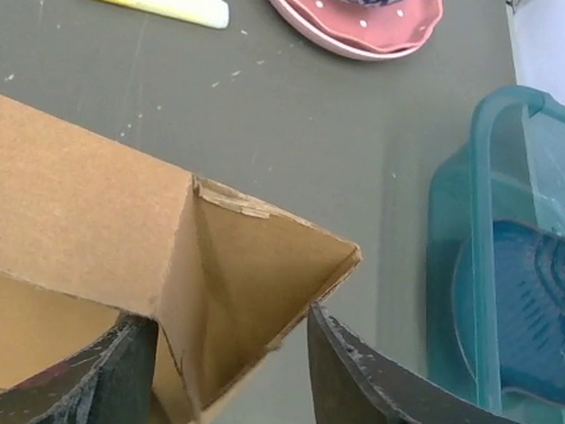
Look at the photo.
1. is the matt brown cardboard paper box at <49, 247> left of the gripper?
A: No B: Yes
B
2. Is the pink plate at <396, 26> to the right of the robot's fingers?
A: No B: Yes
B
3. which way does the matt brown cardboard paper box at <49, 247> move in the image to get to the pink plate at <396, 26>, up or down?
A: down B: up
B
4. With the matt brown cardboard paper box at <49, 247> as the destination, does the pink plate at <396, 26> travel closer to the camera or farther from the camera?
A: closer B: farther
A
